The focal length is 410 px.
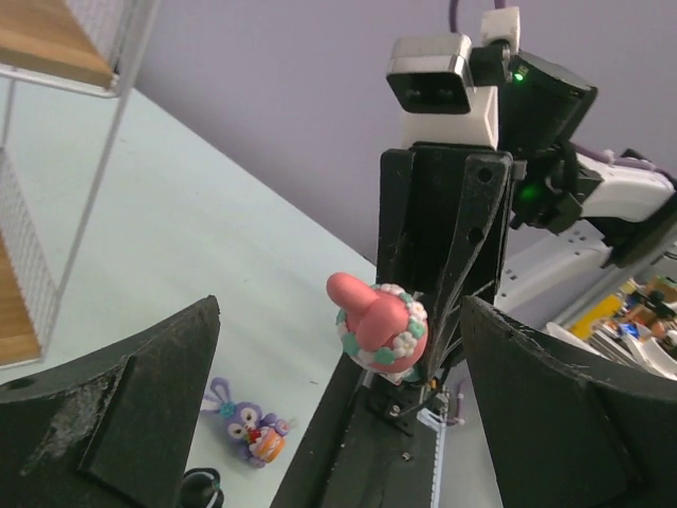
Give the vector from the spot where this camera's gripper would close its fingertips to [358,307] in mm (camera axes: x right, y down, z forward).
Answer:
(9, 4, 31)

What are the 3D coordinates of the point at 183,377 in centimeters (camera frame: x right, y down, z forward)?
(-4.5, 3.4, 11.6)

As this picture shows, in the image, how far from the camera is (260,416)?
1.262ft

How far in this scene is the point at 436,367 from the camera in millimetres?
221

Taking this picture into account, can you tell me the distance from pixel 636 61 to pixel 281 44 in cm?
59.0

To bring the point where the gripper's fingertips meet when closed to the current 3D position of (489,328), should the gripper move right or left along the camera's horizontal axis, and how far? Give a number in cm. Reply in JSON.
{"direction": "right", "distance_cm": 4.4}

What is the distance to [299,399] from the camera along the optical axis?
1.514 feet

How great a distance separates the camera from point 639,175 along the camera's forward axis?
16.93 inches

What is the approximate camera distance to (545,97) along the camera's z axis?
0.843 ft

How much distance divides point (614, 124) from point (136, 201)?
2.442 feet

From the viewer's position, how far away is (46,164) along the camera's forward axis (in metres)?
0.513

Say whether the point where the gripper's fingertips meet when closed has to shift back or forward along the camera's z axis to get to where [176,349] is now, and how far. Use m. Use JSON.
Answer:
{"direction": "back", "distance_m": 0.038}

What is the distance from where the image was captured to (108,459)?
0.260ft

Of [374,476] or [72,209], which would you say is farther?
[72,209]

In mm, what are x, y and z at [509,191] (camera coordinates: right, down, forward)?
(97, -38, 238)

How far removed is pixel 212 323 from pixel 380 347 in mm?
77

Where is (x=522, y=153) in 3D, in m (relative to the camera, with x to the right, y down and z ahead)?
(0.122, -0.070, 0.279)

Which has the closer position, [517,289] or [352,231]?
[517,289]

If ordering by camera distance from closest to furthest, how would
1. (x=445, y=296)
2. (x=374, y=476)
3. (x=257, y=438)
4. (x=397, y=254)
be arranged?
(x=445, y=296) → (x=397, y=254) → (x=257, y=438) → (x=374, y=476)

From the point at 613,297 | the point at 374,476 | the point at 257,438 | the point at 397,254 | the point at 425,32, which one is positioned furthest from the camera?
the point at 613,297

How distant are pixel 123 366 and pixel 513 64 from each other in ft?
0.883

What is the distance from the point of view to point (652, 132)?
65.8cm

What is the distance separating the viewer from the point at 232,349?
45.9cm

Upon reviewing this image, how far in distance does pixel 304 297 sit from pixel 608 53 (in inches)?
23.71

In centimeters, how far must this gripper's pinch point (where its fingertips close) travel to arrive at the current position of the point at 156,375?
6.7

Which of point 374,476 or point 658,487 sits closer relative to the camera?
point 658,487

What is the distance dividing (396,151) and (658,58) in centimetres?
63.3
